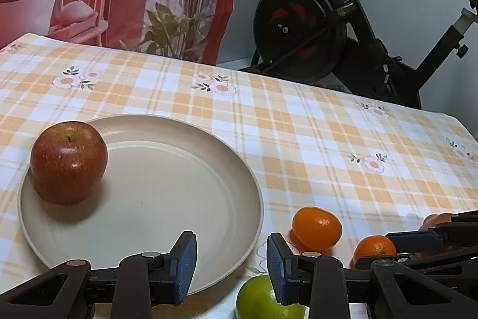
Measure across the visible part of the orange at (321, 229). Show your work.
Real size ≈ 4.4 cm
Endpoints: (291, 229), (342, 230)
Size in pixels = √((342 − 291)² + (230 − 229)²) = 51 px
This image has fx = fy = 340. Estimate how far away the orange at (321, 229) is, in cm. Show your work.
Depth = focal length × real size ÷ size in pixels = 340 × 4.4 ÷ 51 = 29.3 cm
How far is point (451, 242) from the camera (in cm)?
23.5
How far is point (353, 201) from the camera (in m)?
0.35
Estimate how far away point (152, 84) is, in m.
0.44
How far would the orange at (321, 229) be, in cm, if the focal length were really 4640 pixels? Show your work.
Depth = focal length × real size ÷ size in pixels = 4640 × 4.4 ÷ 51 = 400.3 cm
